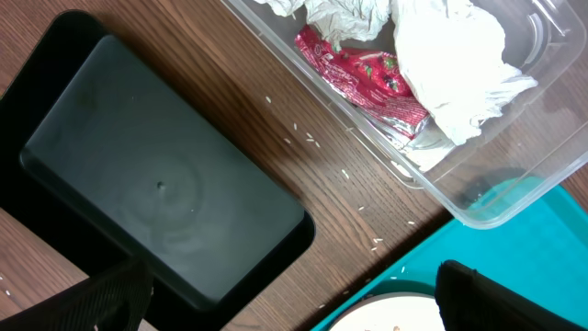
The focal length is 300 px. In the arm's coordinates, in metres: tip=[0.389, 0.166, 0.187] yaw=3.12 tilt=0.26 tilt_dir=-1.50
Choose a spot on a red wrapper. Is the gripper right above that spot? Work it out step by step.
Red wrapper: at (360, 72)
Going straight down, the gripper lands at: (298, 162)
Offset right in the picture ≈ 0.048 m
Offset up in the picture ≈ 0.080 m
Picture right, in the arm's axes = (cos(yaw), sin(yaw)) = (cos(3.12), sin(3.12)) = (-1.000, 0.022)
Picture up, in the arm's axes = (-sin(yaw), cos(yaw)) = (-0.022, -1.000)
Move = offset right * picture right + offset up * picture up = 0.048 * (-1.000, 0.022) + 0.080 * (-0.022, -1.000) = (-0.050, -0.079) m
Target = tip + move = (0.389, 0.166) + (-0.050, -0.079) = (0.339, 0.087) m
Length of the move = sqrt((-0.050)^2 + (-0.079)^2) = 0.093 m
Lined up (within 0.02 m)? 0.093 >= 0.02, so no
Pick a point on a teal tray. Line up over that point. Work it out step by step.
Teal tray: at (529, 253)
Going straight down, the gripper lands at: (298, 162)
Offset right in the picture ≈ 0.229 m
Offset up in the picture ≈ -0.085 m
Picture right, in the arm's axes = (cos(yaw), sin(yaw)) = (cos(3.12), sin(3.12)) = (-1.000, 0.022)
Picture up, in the arm's axes = (-sin(yaw), cos(yaw)) = (-0.022, -1.000)
Move = offset right * picture right + offset up * picture up = 0.229 * (-1.000, 0.022) + (-0.085) * (-0.022, -1.000) = (-0.227, 0.090) m
Target = tip + move = (0.389, 0.166) + (-0.227, 0.090) = (0.162, 0.256) m
Length of the move = sqrt((-0.227)^2 + 0.090^2) = 0.244 m
Already lined up (within 0.02 m)? 0.244 >= 0.02, so no
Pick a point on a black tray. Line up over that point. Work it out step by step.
Black tray: at (68, 220)
Going straight down, the gripper lands at: (298, 162)
Offset right in the picture ≈ -0.231 m
Offset up in the picture ≈ -0.062 m
Picture right, in the arm's axes = (cos(yaw), sin(yaw)) = (cos(3.12), sin(3.12)) = (-1.000, 0.022)
Picture up, in the arm's axes = (-sin(yaw), cos(yaw)) = (-0.022, -1.000)
Move = offset right * picture right + offset up * picture up = -0.231 * (-1.000, 0.022) + (-0.062) * (-0.022, -1.000) = (0.232, 0.057) m
Target = tip + move = (0.389, 0.166) + (0.232, 0.057) = (0.621, 0.223) m
Length of the move = sqrt(0.232^2 + 0.057^2) = 0.239 m
Already lined up (within 0.02 m)? 0.239 >= 0.02, so no
